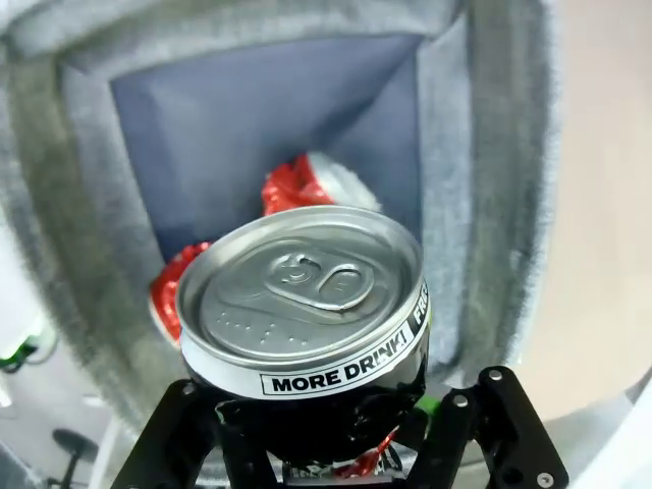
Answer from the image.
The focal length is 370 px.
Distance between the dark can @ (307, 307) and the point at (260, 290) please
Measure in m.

It comes to 0.016 m.

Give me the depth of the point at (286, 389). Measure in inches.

Around 3.4 in.

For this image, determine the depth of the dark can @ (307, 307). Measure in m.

Around 0.100 m.

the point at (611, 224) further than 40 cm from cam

no

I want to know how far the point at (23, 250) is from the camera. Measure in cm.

Around 12.2 cm.

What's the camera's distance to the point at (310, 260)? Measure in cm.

About 11.2 cm.

